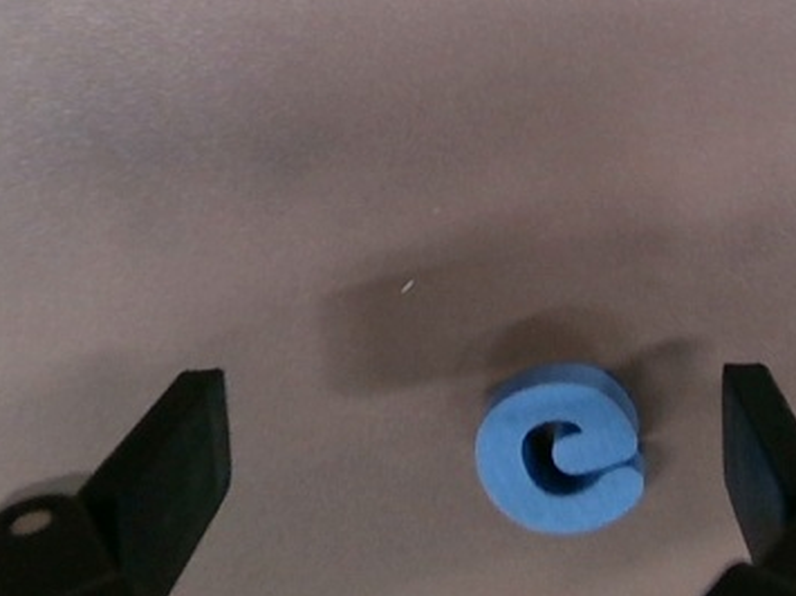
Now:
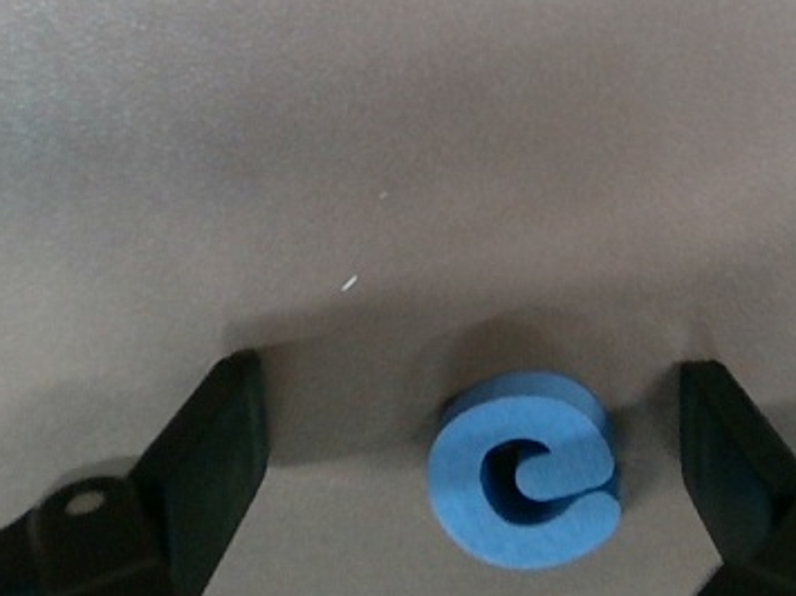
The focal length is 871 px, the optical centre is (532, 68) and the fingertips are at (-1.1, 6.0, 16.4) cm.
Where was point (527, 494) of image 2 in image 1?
[562, 469]
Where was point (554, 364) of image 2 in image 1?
[584, 353]
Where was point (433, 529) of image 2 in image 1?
[481, 498]
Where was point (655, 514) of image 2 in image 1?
[675, 486]
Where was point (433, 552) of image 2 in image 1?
[481, 517]
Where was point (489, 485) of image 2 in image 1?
[529, 460]
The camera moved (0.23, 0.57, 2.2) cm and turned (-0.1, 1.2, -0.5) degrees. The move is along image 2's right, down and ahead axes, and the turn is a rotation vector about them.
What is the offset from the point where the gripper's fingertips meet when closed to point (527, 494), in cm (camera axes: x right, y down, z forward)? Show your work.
In image 1: (562, 469)
Lens distortion: small
Corrected for the turn = (562, 469) rotated by (0.1, -1.2, 0.5) degrees = (540, 467)
Shift in y = 467 - 494 = -27 px
Pixels from centre = 467 - 68 = 399 px
Depth = (focal length * move down - pixels from centre * move ahead) / shift = (871 * 0.57 - 399 * 2.2) / (-27) = (496.47 - 877.8) / (-27) = -381.33 / (-27) = 14.1 cm
Right of the camera = (x - centre x) * depth / focal length = (527 - 532) * 14.1 / 871 = -0.1 cm
Down from the camera = (y - centre y) * depth / focal length = (494 - 68) * 14.1 / 871 = 6.9 cm
From the fingertips = (right, down, depth) - fingertips = (-0.1, 6.9, 14.1) - (-1.1, 6.0, 16.4) = (1.0, 0.9, -2.3) cm
Between the fingers? yes
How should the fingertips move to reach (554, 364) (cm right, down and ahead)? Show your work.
In image 1: (584, 353)
Lens distortion: small, but the shift is too small to rely on once the turn is undone
Depth by eye: about 14.6 cm
Right of the camera = (x - centre x) * depth / focal length = (554 - 532) * 14.6 / 871 = 0.4 cm
Down from the camera = (y - centre y) * depth / focal length = (364 - 68) * 14.6 / 871 = 5.0 cm
From the fingertips = (right, down, depth) - fingertips = (0.4, 5.0, 14.6) - (-1.1, 6.0, 16.4) = (1.5, -1.0, -1.8) cm
Between the fingers? maybe
